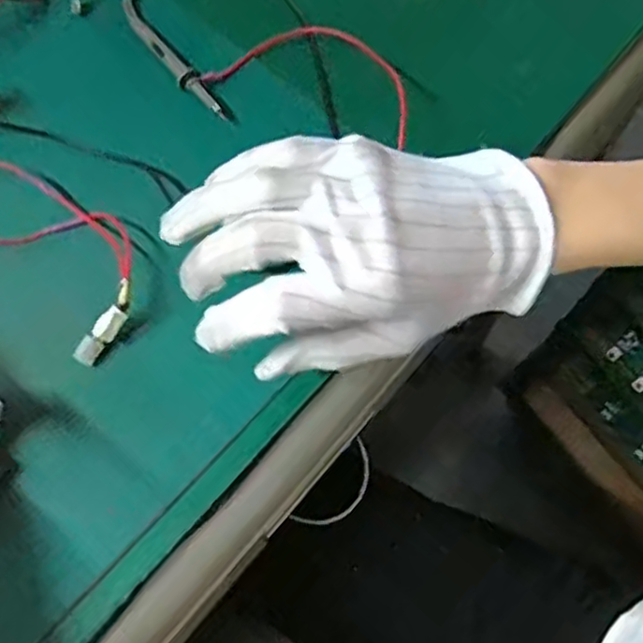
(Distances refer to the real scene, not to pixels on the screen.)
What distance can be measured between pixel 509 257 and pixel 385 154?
72 mm

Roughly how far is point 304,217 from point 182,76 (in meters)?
0.207

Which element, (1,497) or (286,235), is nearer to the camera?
(286,235)

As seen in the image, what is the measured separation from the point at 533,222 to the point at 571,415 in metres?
0.779

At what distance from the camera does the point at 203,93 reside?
442mm

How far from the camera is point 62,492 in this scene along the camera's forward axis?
351mm

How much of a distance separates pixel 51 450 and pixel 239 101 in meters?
0.242

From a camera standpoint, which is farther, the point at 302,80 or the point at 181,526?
the point at 302,80

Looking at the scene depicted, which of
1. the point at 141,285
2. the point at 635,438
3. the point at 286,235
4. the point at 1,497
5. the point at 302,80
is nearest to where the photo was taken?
the point at 286,235

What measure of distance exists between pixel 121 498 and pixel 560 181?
256 mm

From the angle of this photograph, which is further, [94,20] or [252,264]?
[94,20]

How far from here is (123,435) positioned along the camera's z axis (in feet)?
1.196

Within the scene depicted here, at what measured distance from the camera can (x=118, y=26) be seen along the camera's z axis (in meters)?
0.478

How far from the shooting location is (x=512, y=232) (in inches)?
12.49

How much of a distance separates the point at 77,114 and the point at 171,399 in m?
0.205

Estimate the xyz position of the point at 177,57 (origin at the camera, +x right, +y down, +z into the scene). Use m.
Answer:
(-0.093, -0.171, 0.457)

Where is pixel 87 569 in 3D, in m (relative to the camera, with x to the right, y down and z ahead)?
(-0.106, 0.112, 0.340)

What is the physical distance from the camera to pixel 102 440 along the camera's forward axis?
36.3 cm

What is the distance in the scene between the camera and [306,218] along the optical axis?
0.964 ft

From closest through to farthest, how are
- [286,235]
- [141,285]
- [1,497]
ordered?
[286,235]
[1,497]
[141,285]

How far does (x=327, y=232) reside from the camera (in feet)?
0.949

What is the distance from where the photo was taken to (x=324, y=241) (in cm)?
28.8

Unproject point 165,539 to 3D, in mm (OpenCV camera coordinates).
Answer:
(-73, 101, 347)
